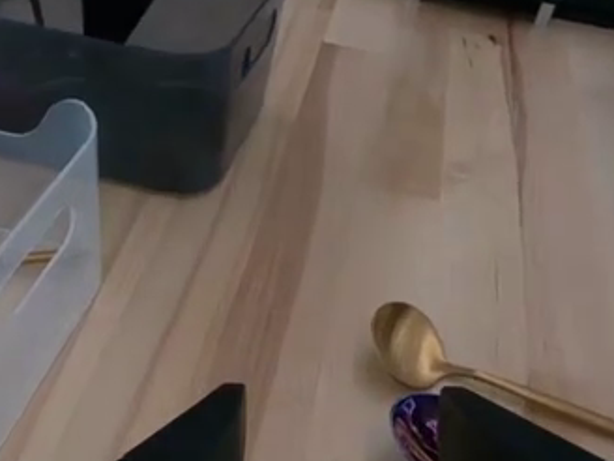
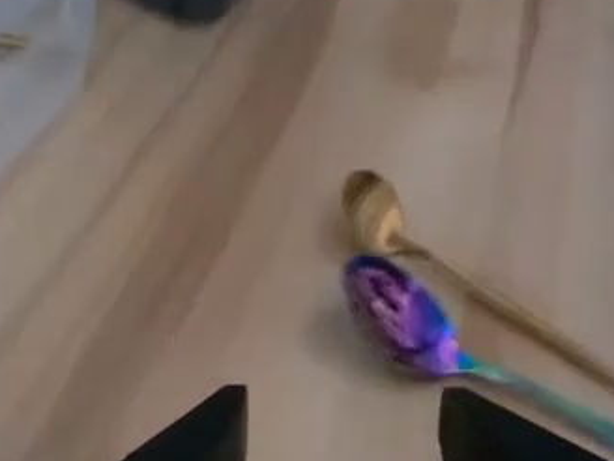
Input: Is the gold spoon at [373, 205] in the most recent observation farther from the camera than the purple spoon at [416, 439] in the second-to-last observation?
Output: Yes
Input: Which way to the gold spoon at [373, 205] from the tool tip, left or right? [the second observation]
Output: Right
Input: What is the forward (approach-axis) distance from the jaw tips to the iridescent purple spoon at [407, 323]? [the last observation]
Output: About 12.3 centimeters
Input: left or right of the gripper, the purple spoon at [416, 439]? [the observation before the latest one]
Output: Right
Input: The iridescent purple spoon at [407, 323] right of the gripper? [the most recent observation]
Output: Yes
